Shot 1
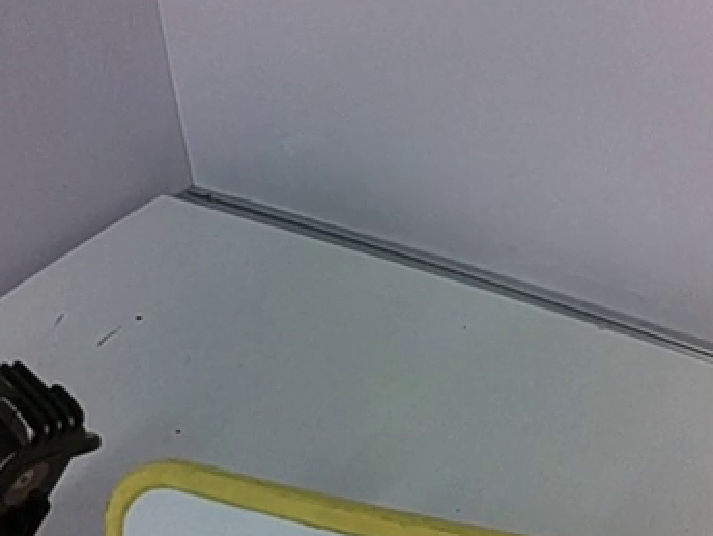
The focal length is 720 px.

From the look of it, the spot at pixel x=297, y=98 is 0.635 metres from the camera.
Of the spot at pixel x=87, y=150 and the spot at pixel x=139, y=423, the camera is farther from the spot at pixel x=87, y=150.
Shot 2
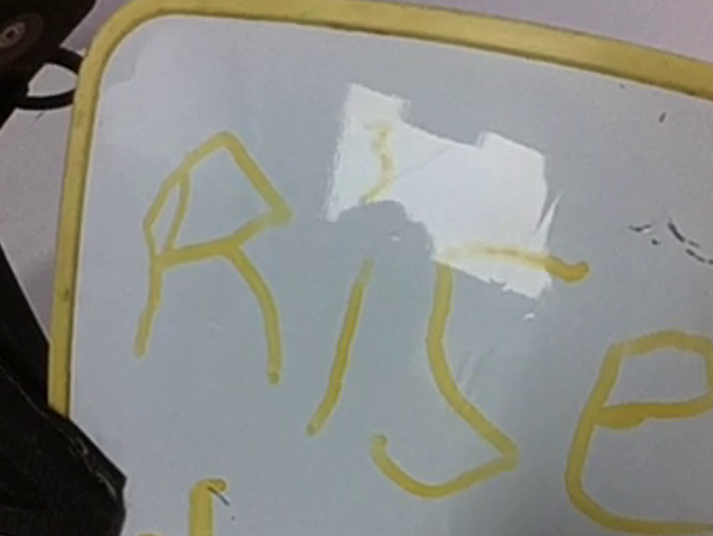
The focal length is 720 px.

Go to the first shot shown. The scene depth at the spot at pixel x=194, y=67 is 0.704 metres.
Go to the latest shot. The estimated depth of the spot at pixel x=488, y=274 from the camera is 0.113 metres.
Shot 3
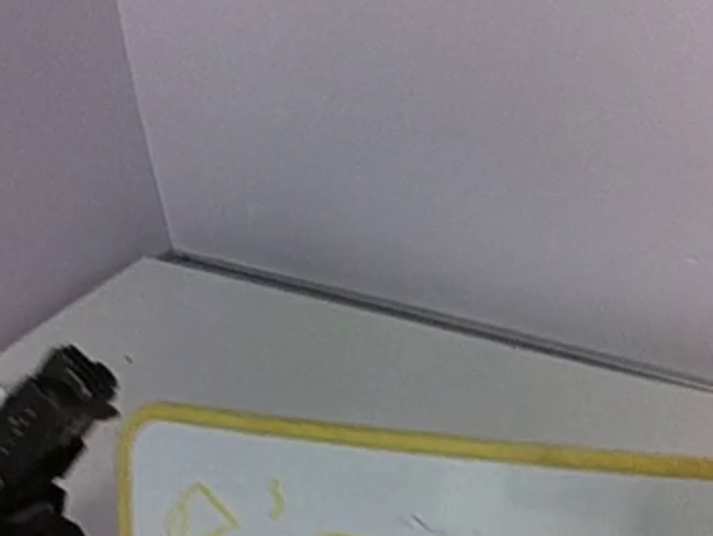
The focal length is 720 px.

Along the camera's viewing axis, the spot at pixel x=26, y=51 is 0.678 metres out.
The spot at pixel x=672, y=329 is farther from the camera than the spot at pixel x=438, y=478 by 0.339 metres.
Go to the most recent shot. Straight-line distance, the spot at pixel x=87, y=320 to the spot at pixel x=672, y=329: 0.579 metres.
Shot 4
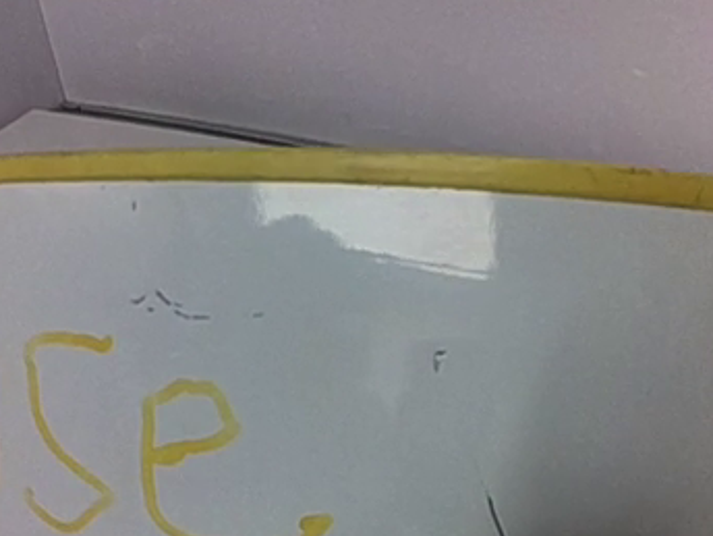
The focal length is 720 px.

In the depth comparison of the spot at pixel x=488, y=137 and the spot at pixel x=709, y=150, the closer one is the spot at pixel x=709, y=150.
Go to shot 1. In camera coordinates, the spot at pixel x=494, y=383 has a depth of 0.456 metres.
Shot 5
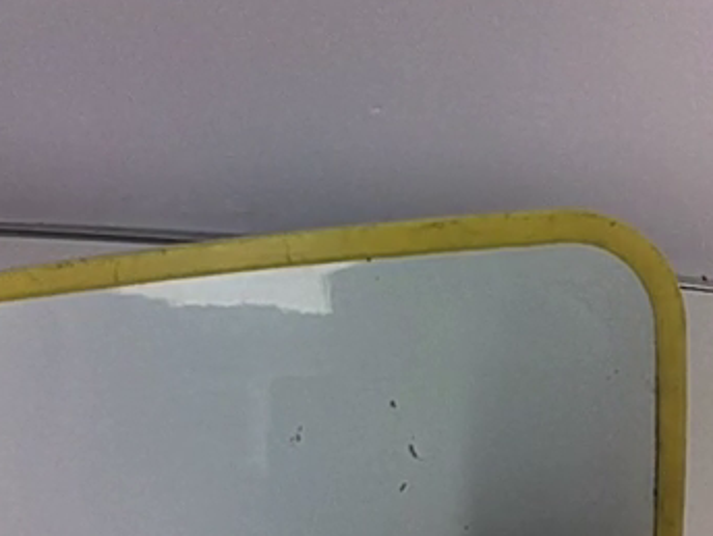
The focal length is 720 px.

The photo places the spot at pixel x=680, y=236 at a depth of 0.443 metres.
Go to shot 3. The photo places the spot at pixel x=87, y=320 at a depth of 0.731 metres.
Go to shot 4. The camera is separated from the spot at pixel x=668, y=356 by 0.105 metres.
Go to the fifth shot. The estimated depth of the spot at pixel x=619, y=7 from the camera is 0.376 metres.
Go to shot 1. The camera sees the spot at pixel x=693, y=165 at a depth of 0.435 metres.
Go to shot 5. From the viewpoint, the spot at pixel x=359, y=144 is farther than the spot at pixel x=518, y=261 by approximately 0.369 metres.
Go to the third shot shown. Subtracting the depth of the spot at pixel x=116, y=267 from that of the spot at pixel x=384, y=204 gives -0.164 metres.
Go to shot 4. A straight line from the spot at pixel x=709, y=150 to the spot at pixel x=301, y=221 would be 0.392 metres long.
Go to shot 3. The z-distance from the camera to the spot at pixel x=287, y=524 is 0.224 metres.
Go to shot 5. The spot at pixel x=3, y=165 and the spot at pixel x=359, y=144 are 0.357 metres apart.
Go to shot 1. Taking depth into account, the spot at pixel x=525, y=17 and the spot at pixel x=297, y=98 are 0.241 metres apart.
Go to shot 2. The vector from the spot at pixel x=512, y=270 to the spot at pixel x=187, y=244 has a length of 0.059 metres.
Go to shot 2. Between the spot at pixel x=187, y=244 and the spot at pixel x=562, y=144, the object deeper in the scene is the spot at pixel x=187, y=244.
